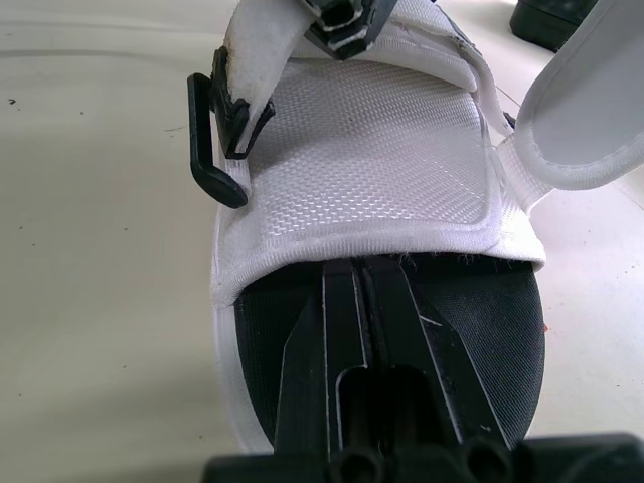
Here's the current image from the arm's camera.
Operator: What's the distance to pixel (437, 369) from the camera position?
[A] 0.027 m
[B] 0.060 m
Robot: B
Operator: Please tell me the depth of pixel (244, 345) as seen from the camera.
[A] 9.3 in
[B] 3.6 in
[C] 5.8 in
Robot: B
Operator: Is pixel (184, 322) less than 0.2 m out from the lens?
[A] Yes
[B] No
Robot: A
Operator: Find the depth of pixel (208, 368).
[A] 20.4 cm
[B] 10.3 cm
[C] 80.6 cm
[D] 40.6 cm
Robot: B
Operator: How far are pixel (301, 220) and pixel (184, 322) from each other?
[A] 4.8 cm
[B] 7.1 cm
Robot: A
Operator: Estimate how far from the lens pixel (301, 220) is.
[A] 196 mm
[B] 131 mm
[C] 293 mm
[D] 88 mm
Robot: D
